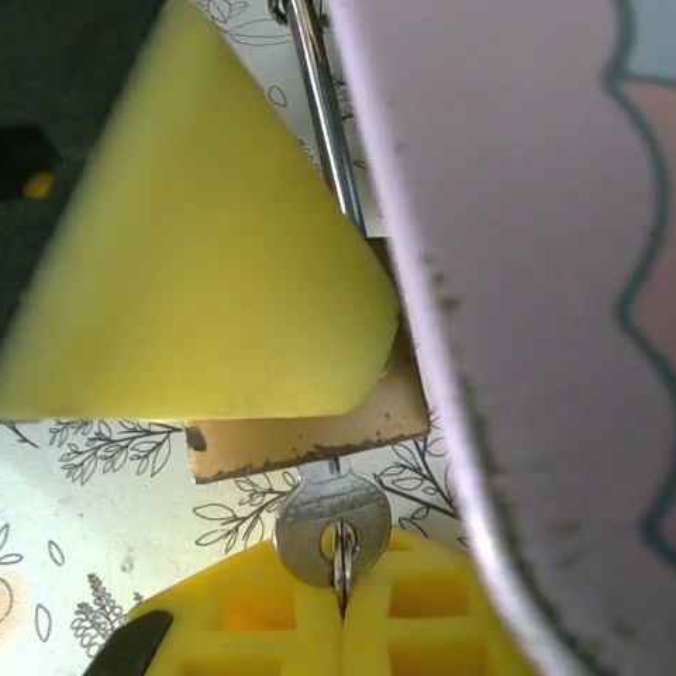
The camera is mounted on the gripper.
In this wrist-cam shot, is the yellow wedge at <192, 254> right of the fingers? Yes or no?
no

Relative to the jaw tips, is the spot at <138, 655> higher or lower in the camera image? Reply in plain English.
In the camera image, the spot at <138, 655> appears lower than the jaw tips.

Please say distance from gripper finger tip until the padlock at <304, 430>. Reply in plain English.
Measured from the fingertips, the padlock at <304, 430> is 39 millimetres away.

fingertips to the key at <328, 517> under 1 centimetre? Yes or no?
no

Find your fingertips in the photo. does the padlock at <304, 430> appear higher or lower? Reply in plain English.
In the photo, the padlock at <304, 430> appears higher than the fingertips.

